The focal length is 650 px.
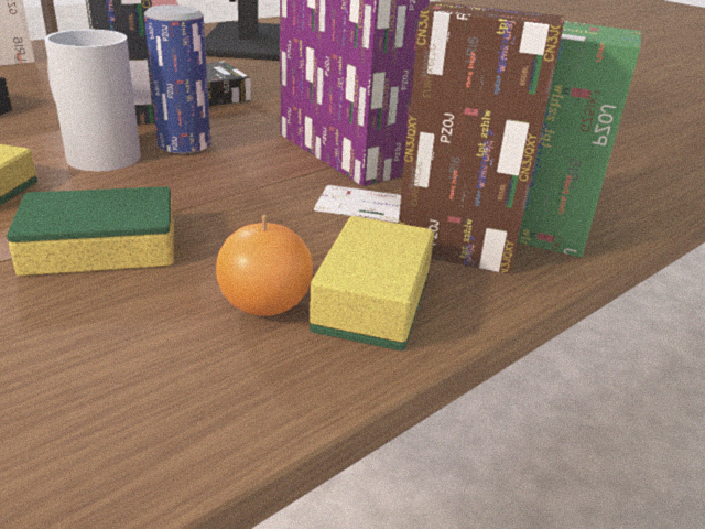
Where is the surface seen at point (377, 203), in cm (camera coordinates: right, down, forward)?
(2.2, -5.5, 58.3)

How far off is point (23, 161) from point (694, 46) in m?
1.21

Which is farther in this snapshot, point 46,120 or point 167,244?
point 46,120

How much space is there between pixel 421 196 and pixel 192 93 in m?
0.27

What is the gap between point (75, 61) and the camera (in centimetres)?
55.5

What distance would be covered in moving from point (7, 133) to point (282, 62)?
11.60 inches

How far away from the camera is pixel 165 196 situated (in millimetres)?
495

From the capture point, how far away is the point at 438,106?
445mm

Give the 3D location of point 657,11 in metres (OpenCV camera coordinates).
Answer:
(0.741, -0.615, 1.586)

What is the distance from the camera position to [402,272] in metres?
0.41

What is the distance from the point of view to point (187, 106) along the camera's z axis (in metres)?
0.62

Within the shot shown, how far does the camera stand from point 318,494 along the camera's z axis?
3.807 ft

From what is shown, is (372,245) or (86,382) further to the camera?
(372,245)

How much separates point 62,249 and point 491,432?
41.35 inches

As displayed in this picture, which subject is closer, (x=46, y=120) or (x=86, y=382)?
(x=86, y=382)

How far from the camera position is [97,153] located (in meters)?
0.60

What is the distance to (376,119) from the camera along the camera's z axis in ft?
1.91
